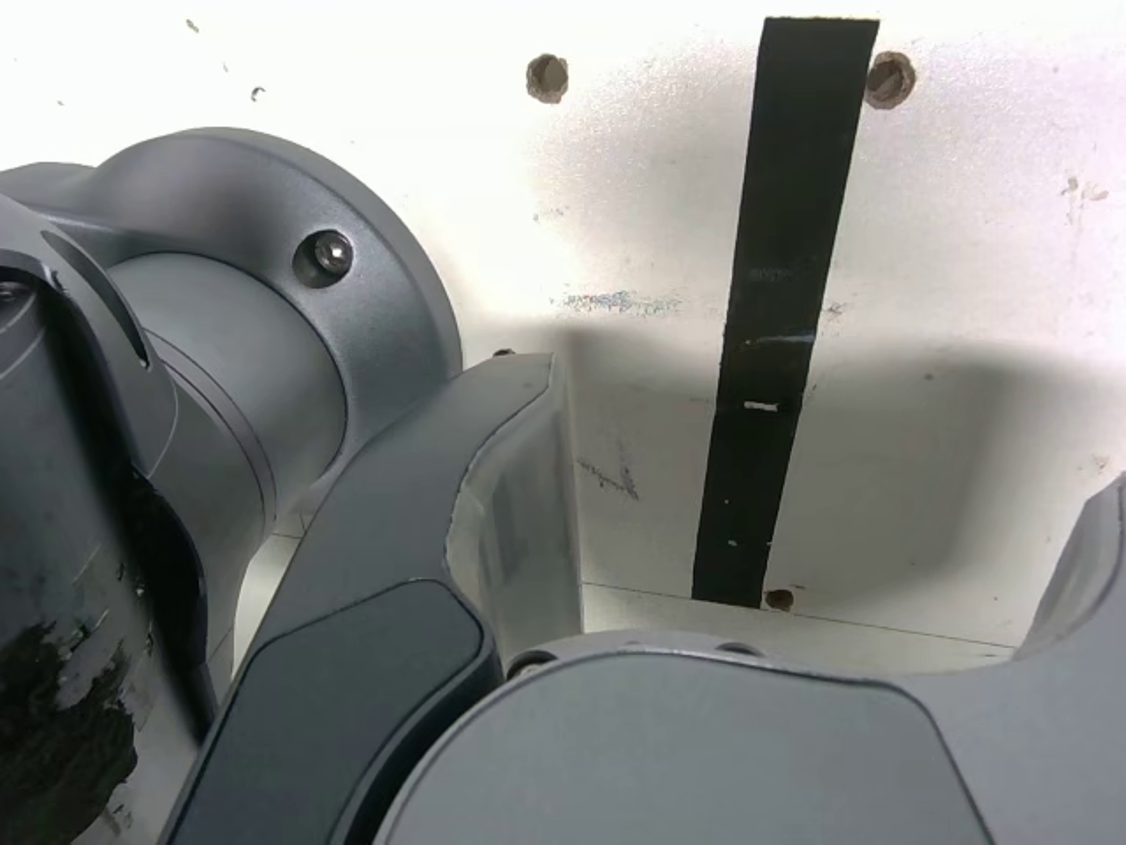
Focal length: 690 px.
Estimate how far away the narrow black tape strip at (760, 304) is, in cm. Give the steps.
Physical span ≈ 2.0 cm
Edges: (729, 298), (819, 316)
Apparent span = sqrt((819 - 729)^2 + (316 - 298)^2) = 92 px
Depth = focal length * physical span / apparent span = 690 * 2.0 / 92 = 15.0 cm
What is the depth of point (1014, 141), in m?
0.126
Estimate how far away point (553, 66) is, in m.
0.135
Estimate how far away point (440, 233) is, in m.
0.159
